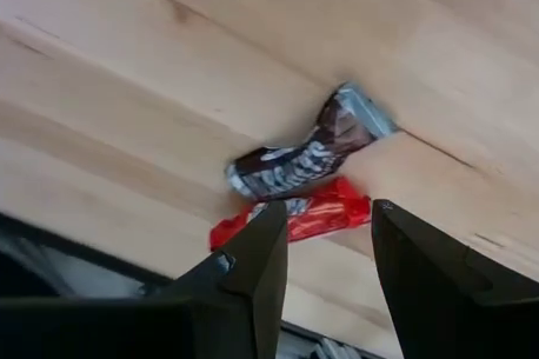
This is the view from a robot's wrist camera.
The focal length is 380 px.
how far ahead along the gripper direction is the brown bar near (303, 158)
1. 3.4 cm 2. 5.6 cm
2.
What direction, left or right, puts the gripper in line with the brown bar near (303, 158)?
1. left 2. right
1.
